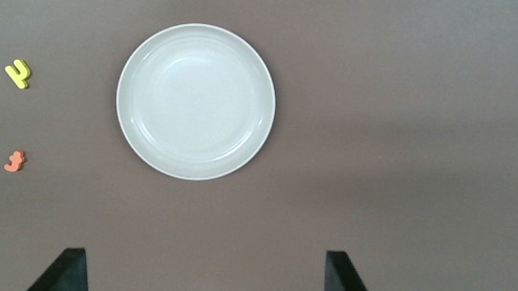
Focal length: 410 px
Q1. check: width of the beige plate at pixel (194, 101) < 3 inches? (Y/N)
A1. N

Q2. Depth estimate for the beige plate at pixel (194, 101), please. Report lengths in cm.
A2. 52.8

